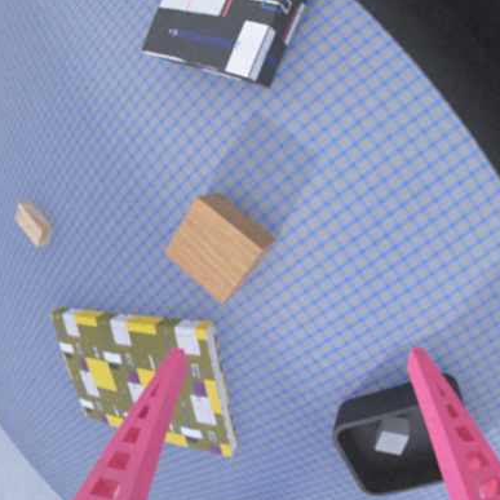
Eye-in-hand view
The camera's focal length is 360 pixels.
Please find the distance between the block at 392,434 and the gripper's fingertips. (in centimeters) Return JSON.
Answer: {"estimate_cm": 18.5}
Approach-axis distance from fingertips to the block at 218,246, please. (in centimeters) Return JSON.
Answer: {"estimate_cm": 12.7}
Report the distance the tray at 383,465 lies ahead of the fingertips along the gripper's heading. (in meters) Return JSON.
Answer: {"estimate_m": 0.088}
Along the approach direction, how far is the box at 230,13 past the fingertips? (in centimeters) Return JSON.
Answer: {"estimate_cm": 14.3}
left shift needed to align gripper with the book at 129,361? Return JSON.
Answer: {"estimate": true}
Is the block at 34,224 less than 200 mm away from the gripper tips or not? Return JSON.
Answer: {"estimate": false}
